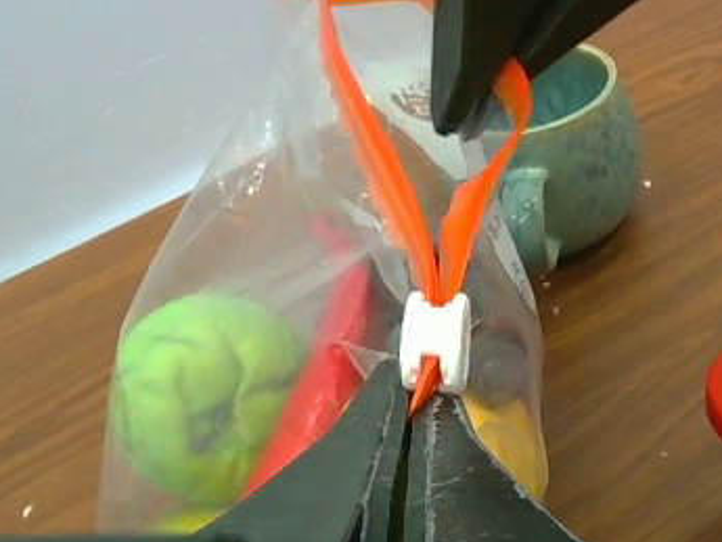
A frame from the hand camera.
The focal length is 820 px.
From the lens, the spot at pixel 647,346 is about 0.36 meters away.
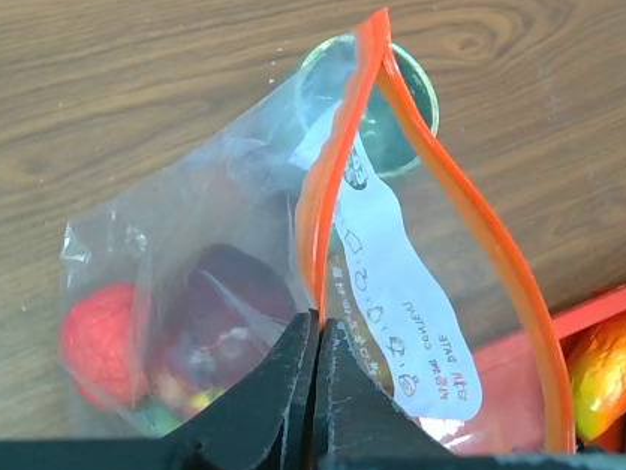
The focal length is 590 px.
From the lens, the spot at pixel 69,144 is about 0.38 meters away.
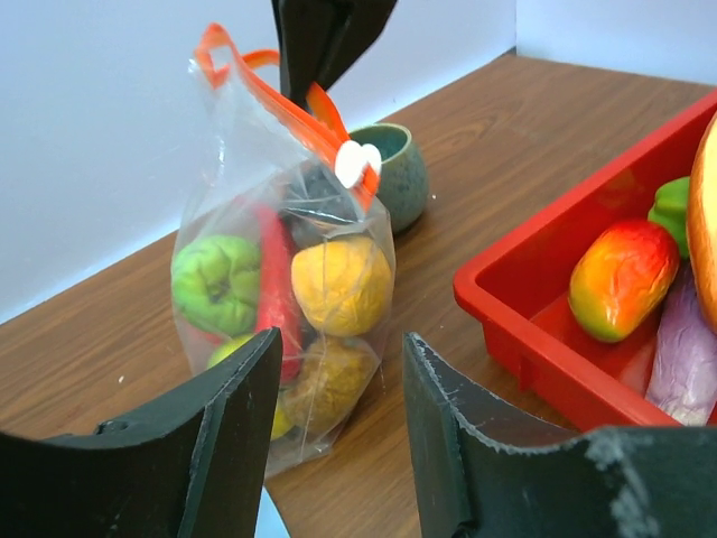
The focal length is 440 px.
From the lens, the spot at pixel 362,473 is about 0.28 meters away.
